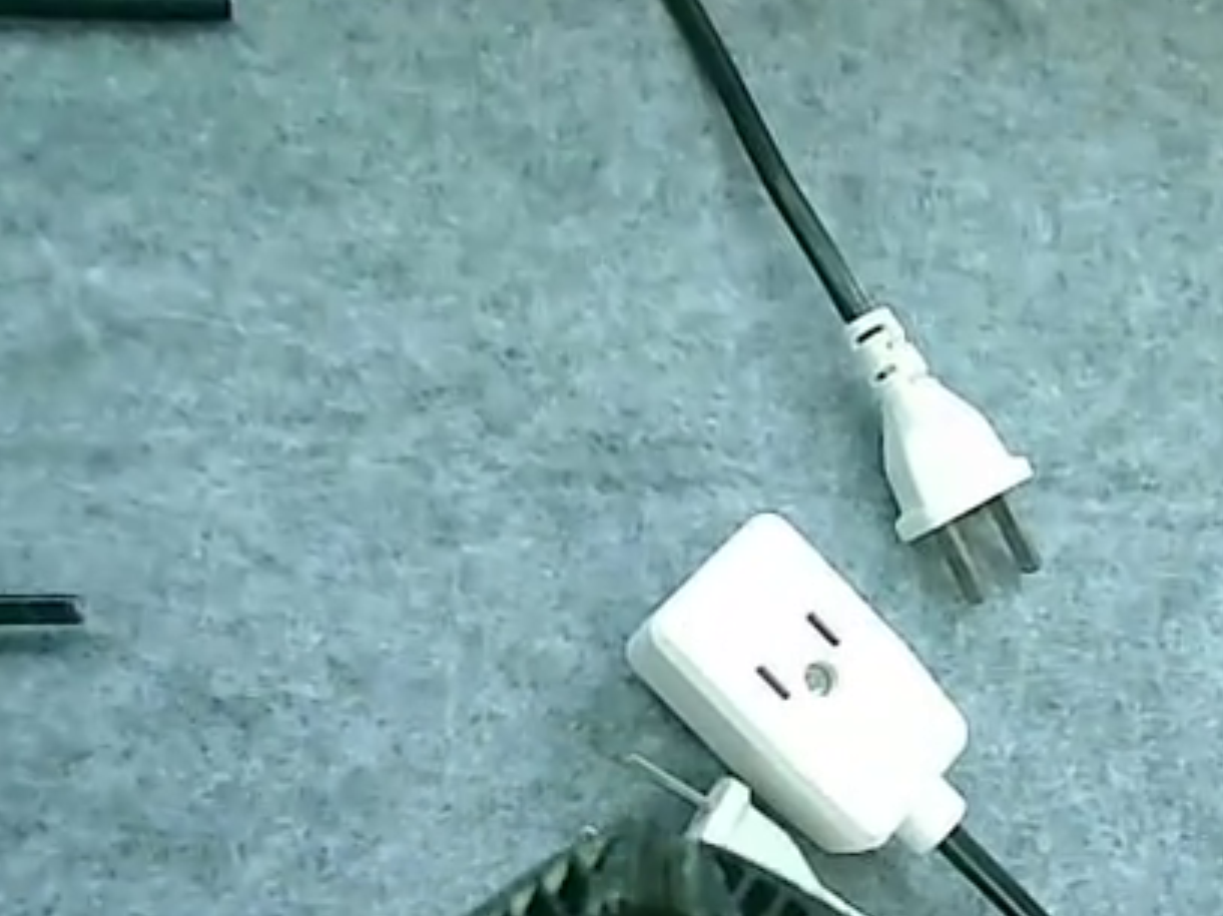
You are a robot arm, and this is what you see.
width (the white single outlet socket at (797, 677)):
3 cm.
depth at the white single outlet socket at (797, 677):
20 cm.
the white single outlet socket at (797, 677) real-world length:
6 cm.
